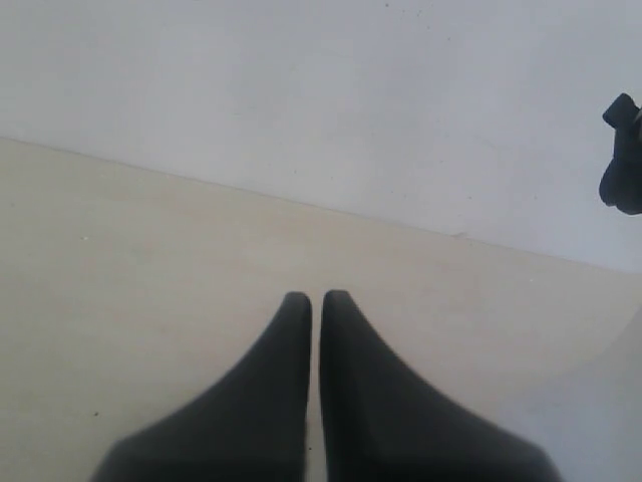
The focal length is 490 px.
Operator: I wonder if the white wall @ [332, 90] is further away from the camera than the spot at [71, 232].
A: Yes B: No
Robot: A
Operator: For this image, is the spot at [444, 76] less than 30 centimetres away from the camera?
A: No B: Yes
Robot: A
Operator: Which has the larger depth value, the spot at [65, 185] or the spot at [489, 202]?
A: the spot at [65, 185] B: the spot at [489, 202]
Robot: B
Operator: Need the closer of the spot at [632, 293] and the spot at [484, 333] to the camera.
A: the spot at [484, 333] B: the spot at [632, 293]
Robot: A
